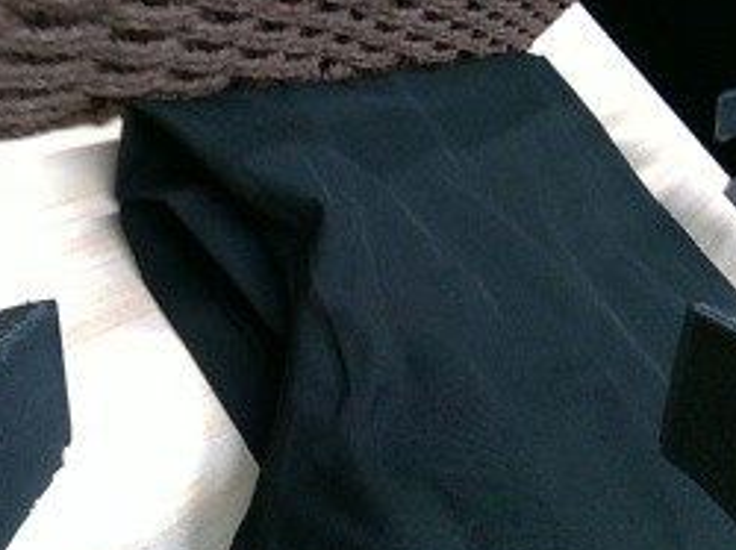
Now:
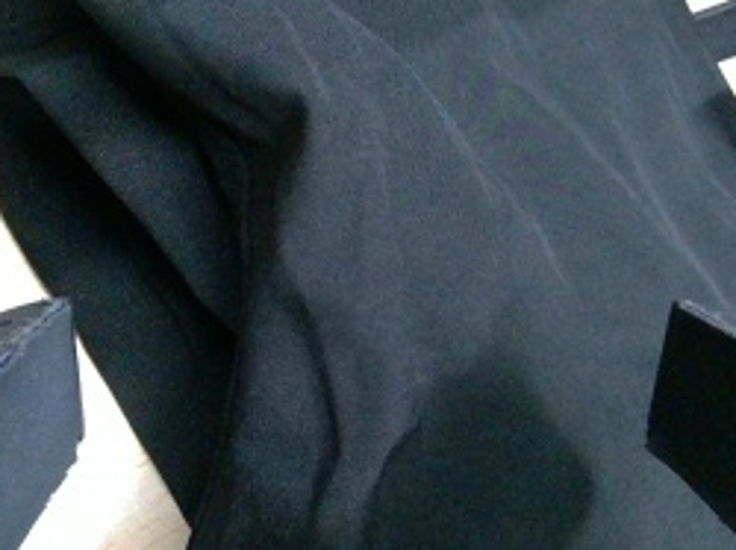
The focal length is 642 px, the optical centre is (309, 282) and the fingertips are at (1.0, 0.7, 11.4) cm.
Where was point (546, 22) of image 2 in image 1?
[487, 148]
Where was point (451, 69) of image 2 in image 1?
[413, 184]
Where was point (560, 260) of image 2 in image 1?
[497, 303]
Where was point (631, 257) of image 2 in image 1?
[552, 304]
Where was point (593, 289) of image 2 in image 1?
[522, 322]
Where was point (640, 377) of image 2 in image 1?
[560, 379]
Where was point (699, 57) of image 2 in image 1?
[614, 165]
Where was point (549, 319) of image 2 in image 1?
[488, 339]
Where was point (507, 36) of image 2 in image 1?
[456, 160]
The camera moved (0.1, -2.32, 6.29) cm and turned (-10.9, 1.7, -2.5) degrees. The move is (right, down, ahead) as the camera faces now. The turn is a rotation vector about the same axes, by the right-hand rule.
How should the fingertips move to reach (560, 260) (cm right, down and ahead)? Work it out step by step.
In image 1: (497, 303)
Lens distortion: small
Corrected for the turn = (497, 303) rotated by (10.9, -1.7, 2.5) degrees = (480, 188)
Shift in x = 480 - 560 = -80 px
Pixels from centre = 480 - 309 = 171 px
Depth = (focal length * move right - pixels from centre * move ahead) / shift = (642 * 0.1 - 171 * 6.29) / (-80) = (64.2 - 1075.59) / (-80) = -1011.39 / (-80) = 12.6 cm
Right of the camera = (x - centre x) * depth / focal length = (560 - 309) * 12.6 / 642 = 4.9 cm
Down from the camera = (y - centre y) * depth / focal length = (260 - 282) * 12.6 / 642 = -0.4 cm
From the fingertips = (right, down, depth) - fingertips = (4.9, -0.4, 12.6) - (1.0, 0.7, 11.4) = (3.9, -1.1, 1.2) cm
Would closing now pinch that exact spot? no
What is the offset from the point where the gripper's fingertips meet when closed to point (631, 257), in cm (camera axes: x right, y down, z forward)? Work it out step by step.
In image 1: (552, 304)
Lens distortion: small
Corrected for the turn = (552, 304) rotated by (10.9, -1.7, 2.5) degrees = (534, 192)
Shift in x = 534 - 631 = -97 px
Pixels from centre = 534 - 309 = 225 px
Depth = (focal length * move right - pixels from centre * move ahead) / shift = (642 * 0.1 - 225 * 6.29) / (-97) = (64.2 - 1415.25) / (-97) = -1351.05 / (-97) = 13.9 cm
Right of the camera = (x - centre x) * depth / focal length = (631 - 309) * 13.9 / 642 = 7.0 cm
Down from the camera = (y - centre y) * depth / focal length = (257 - 282) * 13.9 / 642 = -0.5 cm
From the fingertips = (right, down, depth) - fingertips = (7.0, -0.5, 13.9) - (1.0, 0.7, 11.4) = (6.0, -1.2, 2.5) cm
Would closing now pinch that exact spot? no
